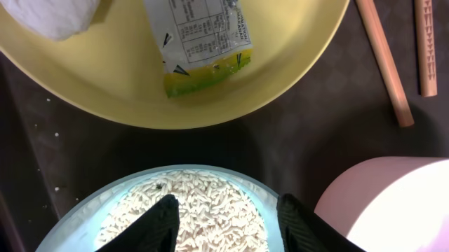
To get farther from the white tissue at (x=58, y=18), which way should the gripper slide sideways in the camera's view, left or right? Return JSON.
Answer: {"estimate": "right"}
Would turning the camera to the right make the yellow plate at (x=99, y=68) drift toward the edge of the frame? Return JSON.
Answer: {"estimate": "yes"}
